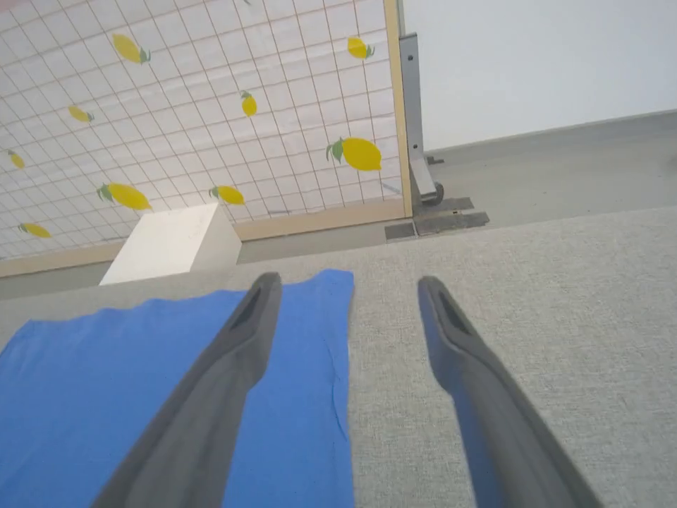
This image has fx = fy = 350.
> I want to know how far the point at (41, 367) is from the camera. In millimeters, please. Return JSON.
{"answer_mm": 284}
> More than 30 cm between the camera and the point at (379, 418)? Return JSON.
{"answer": false}
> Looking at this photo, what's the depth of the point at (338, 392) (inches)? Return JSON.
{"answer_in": 8.6}
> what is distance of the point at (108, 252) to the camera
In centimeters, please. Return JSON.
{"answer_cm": 91.7}
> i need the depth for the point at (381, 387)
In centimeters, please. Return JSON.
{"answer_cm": 22.0}
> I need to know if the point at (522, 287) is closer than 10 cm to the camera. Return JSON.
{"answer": false}
